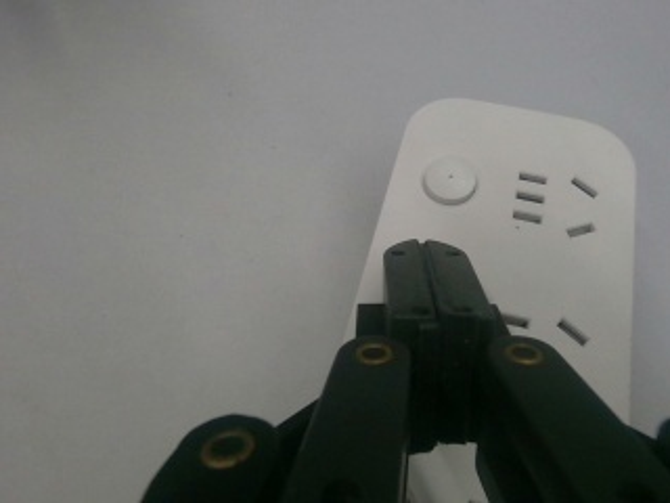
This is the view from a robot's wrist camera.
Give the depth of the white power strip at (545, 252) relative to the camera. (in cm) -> 11.4 cm
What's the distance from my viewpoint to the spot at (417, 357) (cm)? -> 7.3 cm
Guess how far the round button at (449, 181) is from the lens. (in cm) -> 12.3 cm
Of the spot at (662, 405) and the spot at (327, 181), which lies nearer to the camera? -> The spot at (662, 405)
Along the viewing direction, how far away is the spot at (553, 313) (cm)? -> 10.7 cm
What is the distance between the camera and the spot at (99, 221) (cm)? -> 16.5 cm
